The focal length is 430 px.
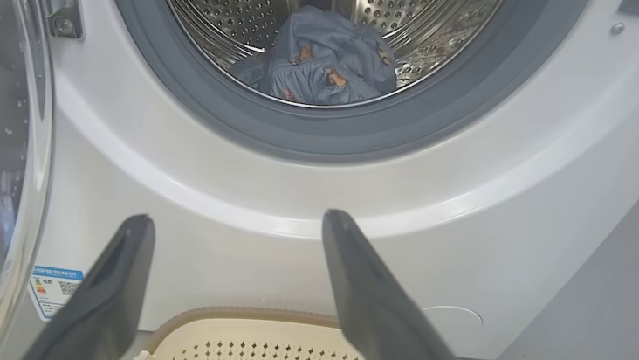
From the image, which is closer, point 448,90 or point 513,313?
point 448,90

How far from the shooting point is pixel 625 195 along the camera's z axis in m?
0.398

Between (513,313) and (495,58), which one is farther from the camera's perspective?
(513,313)

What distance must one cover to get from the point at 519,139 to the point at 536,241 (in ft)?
0.368

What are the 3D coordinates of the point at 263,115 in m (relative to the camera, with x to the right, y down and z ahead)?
(-0.047, -0.053, 0.356)

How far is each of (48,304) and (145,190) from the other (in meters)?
0.241

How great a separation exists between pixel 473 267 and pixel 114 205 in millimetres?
345

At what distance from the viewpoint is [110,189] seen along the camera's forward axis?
0.351 meters

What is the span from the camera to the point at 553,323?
2.230 feet

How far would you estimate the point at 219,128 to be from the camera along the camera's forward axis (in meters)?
0.340

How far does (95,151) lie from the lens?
12.77 inches

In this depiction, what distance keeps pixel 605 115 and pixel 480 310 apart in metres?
0.245

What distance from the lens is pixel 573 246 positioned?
0.440 m

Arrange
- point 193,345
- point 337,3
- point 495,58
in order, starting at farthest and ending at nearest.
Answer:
point 337,3 > point 193,345 > point 495,58

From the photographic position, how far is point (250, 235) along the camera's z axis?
0.403 m

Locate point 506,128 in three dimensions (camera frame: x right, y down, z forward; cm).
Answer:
(14.6, -4.2, 36.5)

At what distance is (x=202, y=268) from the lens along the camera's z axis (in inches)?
16.94

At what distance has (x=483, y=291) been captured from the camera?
0.480 metres

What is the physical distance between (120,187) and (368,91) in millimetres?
261

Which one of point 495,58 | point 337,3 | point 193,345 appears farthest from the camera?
point 337,3

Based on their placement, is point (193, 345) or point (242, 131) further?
point (193, 345)

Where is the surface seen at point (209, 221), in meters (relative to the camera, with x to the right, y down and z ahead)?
(-0.100, 0.039, 0.385)

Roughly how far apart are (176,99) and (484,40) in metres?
0.241
